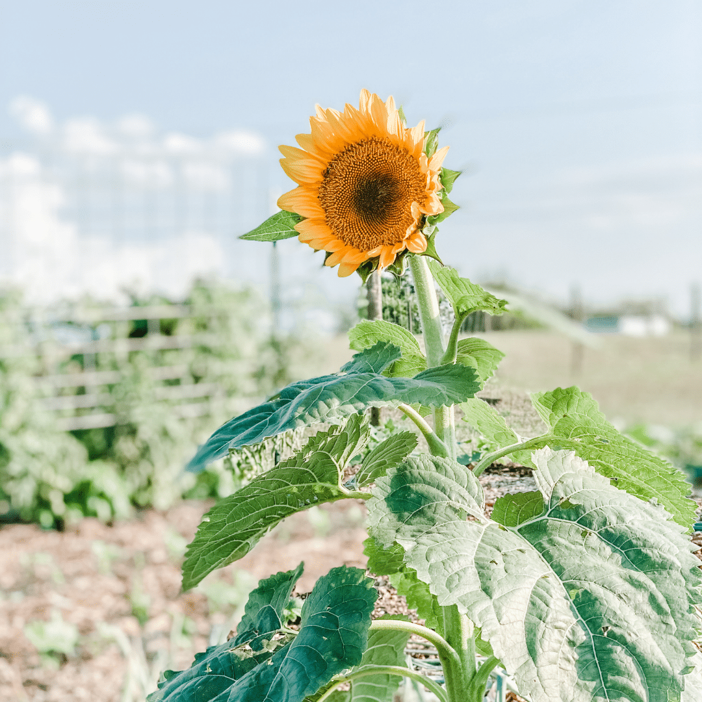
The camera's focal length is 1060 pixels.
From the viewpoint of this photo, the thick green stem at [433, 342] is 92.2 cm away.
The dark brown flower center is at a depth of 91.2 cm.
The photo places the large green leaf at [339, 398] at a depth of 77.8 cm.
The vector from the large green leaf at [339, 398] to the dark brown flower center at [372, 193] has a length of 21.8 cm.
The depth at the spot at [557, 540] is 81.1 cm.
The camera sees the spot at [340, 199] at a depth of 93.0 cm.
